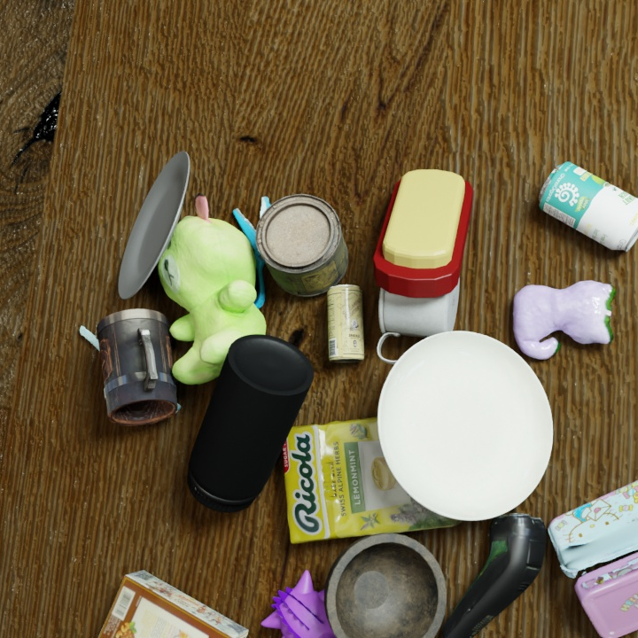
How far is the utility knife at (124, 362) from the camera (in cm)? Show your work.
Edge pixels: (117, 313), (154, 423)
Actual span parallel to the image plane ≈ 13.7 cm
Span in pixels = √((154 - 117)² + (423 - 313)²) = 116 px
Focal length ≈ 810 px
Distance = focal length · actual span / span in pixels = 810 · 13.7 / 116 = 95.7 cm
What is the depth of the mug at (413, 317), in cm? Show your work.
Edge pixels: (378, 357), (458, 280)
Actual span parallel to the image plane ≈ 11.4 cm
Span in pixels = √((458 - 378)² + (357 - 280)²) = 111 px
Distance = focal length · actual span / span in pixels = 810 · 11.4 / 111 = 83.2 cm
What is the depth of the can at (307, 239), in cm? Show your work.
Edge pixels: (303, 193), (303, 297)
Actual span parallel to the image plane ≈ 11.1 cm
Span in pixels = 297 - 193 = 104 px
Distance = focal length · actual span / span in pixels = 810 · 11.1 / 104 = 86.5 cm
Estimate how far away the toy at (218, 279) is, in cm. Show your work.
Edge pixels: (196, 196), (220, 369)
Actual span parallel to the image plane ≈ 19.1 cm
Span in pixels = √((220 - 196)² + (369 - 196)²) = 175 px
Distance = focal length · actual span / span in pixels = 810 · 19.1 / 175 = 88.4 cm
